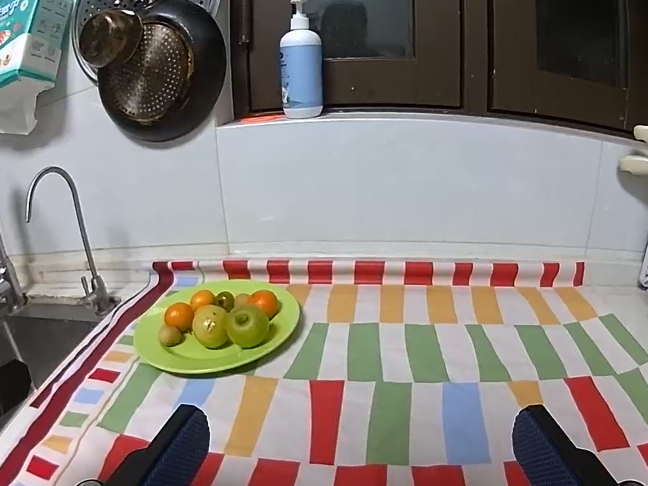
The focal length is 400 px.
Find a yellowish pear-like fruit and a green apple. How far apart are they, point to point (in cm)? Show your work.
Yellowish pear-like fruit: at (210, 327), depth ~ 43.1 cm
Green apple: at (248, 327), depth ~ 42.3 cm
Offset in the image plane ~ 5.0 cm
Depth offset = 43.1 - 42.3 = 0.8 cm
Straight-line distance = sqrt(offset in the image plane**2 + depth offset**2) = sqrt(5.0**2 + 0.8**2) = 5.1 cm
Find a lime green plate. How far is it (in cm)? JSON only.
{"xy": [285, 330], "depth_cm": 46.3}
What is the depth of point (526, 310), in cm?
53.3
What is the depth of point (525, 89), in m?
0.534
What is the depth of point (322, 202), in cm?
57.7
